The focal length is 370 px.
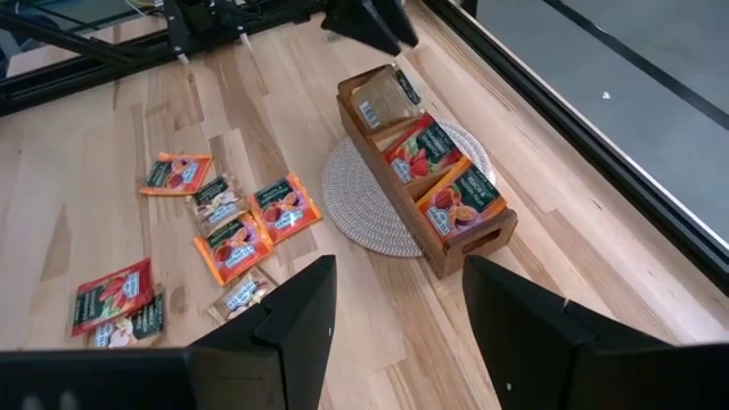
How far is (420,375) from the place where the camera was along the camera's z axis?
1.036 ft

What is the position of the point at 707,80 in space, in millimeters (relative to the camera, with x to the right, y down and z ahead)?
(1477, -548, 1607)

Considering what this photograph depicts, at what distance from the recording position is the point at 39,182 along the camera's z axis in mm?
494

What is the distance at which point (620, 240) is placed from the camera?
363mm

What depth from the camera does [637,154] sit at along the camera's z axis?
4.712 ft

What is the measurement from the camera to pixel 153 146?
51.0cm

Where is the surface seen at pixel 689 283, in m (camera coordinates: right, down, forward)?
(0.290, 0.071, 0.333)

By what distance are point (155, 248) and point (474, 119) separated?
41.4cm

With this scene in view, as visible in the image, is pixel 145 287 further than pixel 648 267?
Yes

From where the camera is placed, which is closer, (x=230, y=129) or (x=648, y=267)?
(x=648, y=267)

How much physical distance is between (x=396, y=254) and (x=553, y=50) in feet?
6.229

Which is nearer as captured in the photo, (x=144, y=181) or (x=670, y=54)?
(x=144, y=181)

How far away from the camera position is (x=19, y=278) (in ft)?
1.353

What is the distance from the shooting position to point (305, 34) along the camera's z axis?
0.622m

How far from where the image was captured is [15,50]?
2.246 ft

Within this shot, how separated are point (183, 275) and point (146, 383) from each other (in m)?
0.406

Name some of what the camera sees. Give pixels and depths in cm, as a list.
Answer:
- pale woven round mat (354, 205): 41.2 cm

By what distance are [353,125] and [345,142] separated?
4.3cm
